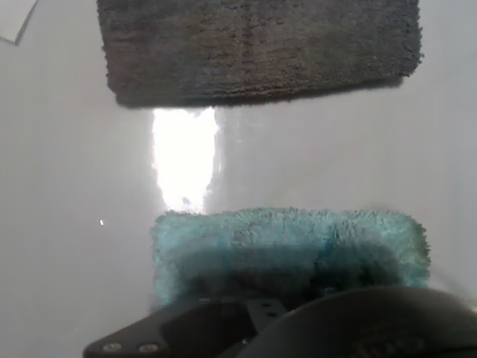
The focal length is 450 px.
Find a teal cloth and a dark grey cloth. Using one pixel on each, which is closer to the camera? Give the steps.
Teal cloth: at (294, 255), depth ≈ 15.6 cm
Dark grey cloth: at (204, 53), depth ≈ 26.6 cm
Comparison: 15.6 < 26.6
Answer: teal cloth
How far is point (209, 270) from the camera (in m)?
0.16
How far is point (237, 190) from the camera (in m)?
0.30
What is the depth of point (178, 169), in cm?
29.9
